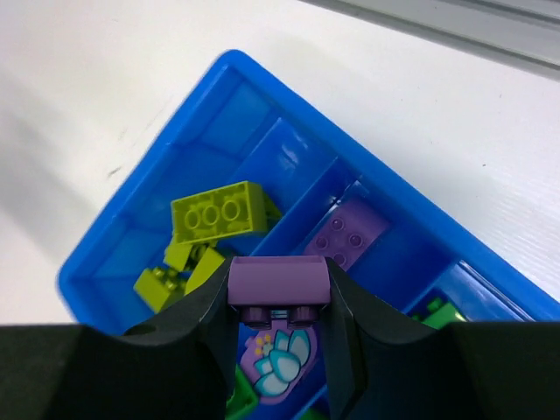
On a slide of this picture viewed from its reverse side, which way from the purple lego brick near 353,227 is the green brick near 226,212, left or right?
Answer:
Right.
If a vertical line swept across the image from right to left, which would it hit last: the purple lego brick near 353,227 or the green brick near 226,212?
Answer:
The green brick.
